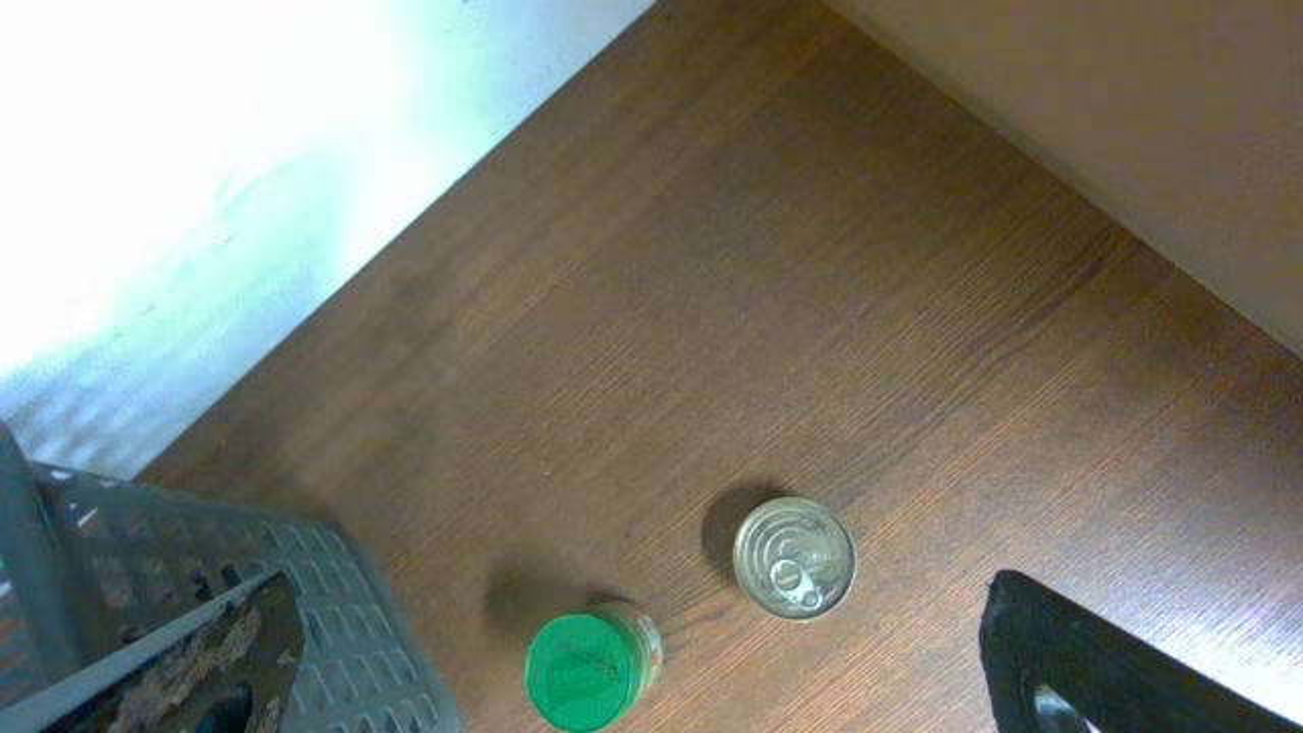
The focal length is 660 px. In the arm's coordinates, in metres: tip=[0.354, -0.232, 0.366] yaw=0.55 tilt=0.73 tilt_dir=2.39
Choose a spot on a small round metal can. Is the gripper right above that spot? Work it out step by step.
Small round metal can: at (795, 548)
Where the gripper would land: (772, 559)
Offset right in the picture ~ 0.014 m
Offset up in the picture ~ 0.007 m
Picture right, in the arm's axes = (cos(yaw), sin(yaw)) = (cos(0.55), sin(0.55)) = (0.853, 0.523)
Picture up, in the arm's axes = (-sin(yaw), cos(yaw)) = (-0.523, 0.853)
Move = offset right * picture right + offset up * picture up = 0.014 * (0.853, 0.523) + 0.007 * (-0.523, 0.853) = (0.008, 0.013) m
Goal = tip + move = (0.354, -0.232) + (0.008, 0.013) = (0.362, -0.219) m
Length of the move = sqrt(0.008**2 + 0.013**2) = 0.015 m
Lined up (within 0.02 m)? 0.015 < 0.02, so yes
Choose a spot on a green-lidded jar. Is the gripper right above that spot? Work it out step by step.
Green-lidded jar: at (595, 662)
Where the gripper would land: (772, 559)
Offset right in the picture ~ -0.100 m
Offset up in the picture ~ -0.058 m
Picture right, in the arm's axes = (cos(yaw), sin(yaw)) = (cos(0.55), sin(0.55)) = (0.853, 0.523)
Picture up, in the arm's axes = (-sin(yaw), cos(yaw)) = (-0.523, 0.853)
Move = offset right * picture right + offset up * picture up = -0.100 * (0.853, 0.523) + (-0.058) * (-0.523, 0.853) = (-0.055, -0.102) m
Goal = tip + move = (0.354, -0.232) + (-0.055, -0.102) = (0.299, -0.334) m
Length of the move = sqrt((-0.055)**2 + (-0.102)**2) = 0.116 m
Lined up (within 0.02 m)? 0.116 >= 0.02, so no
